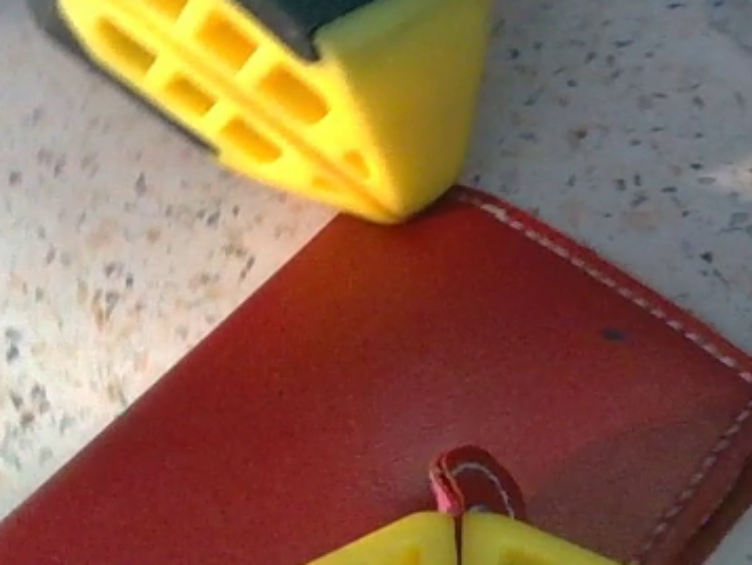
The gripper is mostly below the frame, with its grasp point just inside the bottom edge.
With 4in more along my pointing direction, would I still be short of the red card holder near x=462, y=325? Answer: no
